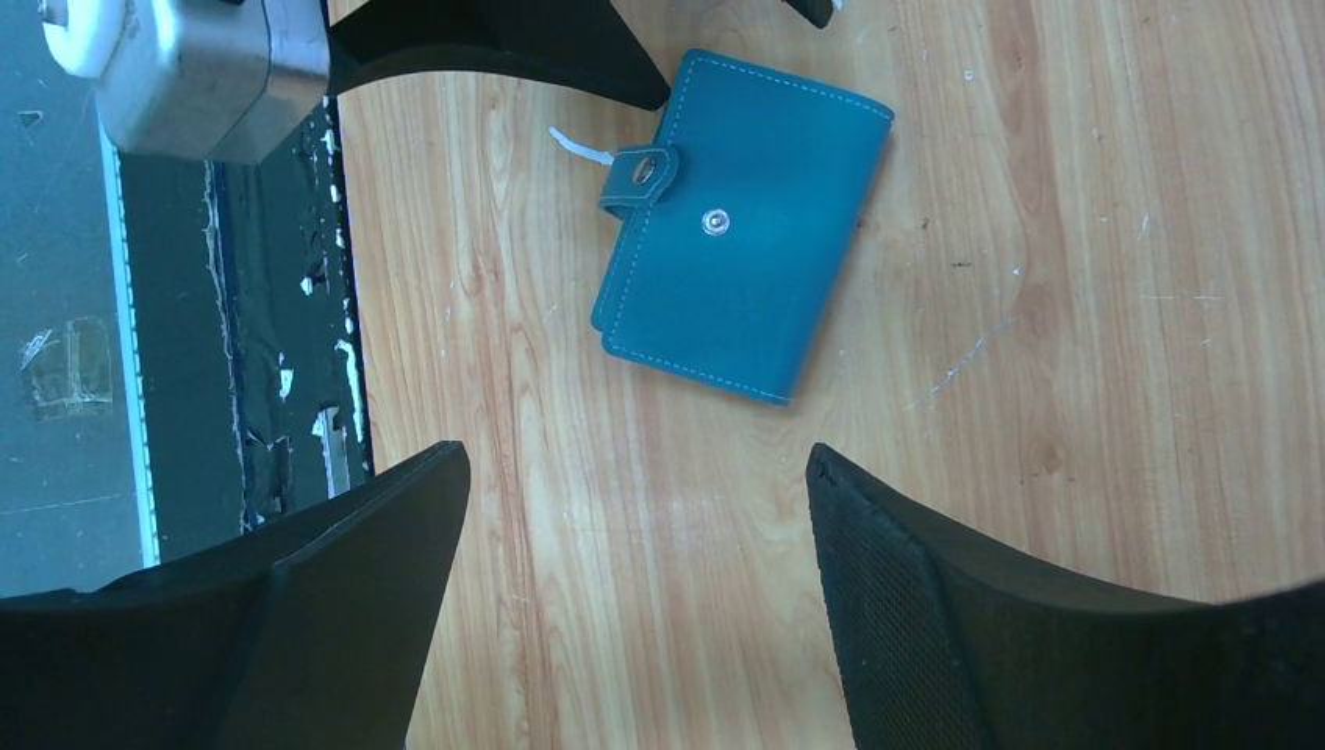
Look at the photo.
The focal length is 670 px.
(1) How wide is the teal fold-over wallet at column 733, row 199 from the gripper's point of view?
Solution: Somewhere near 8.3 centimeters.
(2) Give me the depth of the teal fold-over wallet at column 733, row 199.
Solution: Somewhere near 22.0 centimeters.
